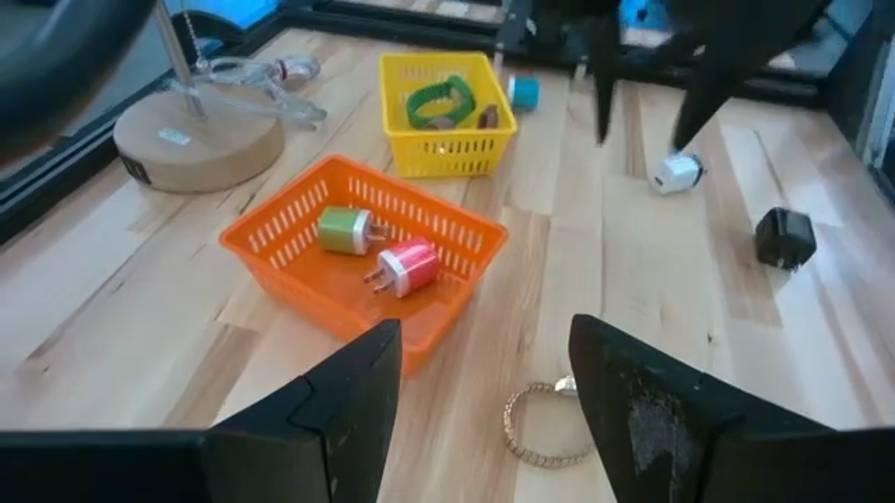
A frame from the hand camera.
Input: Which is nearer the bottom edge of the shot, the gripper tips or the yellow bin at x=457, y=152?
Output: the gripper tips
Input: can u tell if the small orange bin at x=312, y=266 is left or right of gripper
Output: left
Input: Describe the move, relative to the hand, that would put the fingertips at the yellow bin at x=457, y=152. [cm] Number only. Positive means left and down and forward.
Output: 0, 0, 31
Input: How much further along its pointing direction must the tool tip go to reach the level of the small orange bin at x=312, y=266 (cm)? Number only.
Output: 22
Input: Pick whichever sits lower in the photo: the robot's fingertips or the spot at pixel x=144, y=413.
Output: the spot at pixel x=144, y=413
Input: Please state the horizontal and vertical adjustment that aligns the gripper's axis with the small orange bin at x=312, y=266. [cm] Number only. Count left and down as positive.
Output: 11, 7
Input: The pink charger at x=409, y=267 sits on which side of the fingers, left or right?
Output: left
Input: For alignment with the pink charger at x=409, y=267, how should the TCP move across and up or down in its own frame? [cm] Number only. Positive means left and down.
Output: 4, 6
